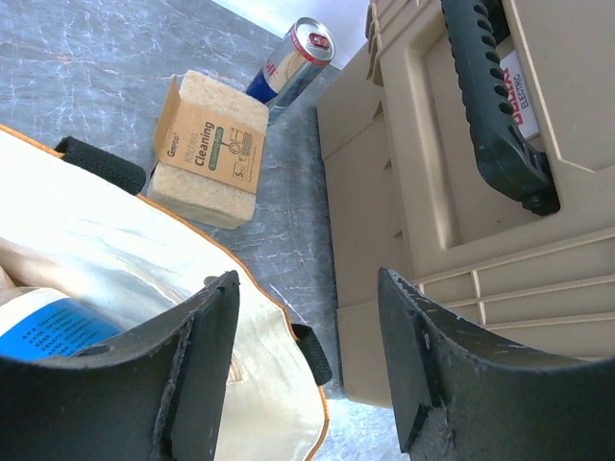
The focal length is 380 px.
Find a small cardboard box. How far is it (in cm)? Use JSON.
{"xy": [197, 139], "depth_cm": 37.1}
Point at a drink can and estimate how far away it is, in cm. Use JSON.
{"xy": [306, 50], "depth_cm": 37.8}
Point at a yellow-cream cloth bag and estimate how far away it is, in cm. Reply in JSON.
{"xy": [84, 239], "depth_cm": 18.5}
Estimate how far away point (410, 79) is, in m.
0.298
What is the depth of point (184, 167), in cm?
35.5
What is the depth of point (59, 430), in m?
0.048
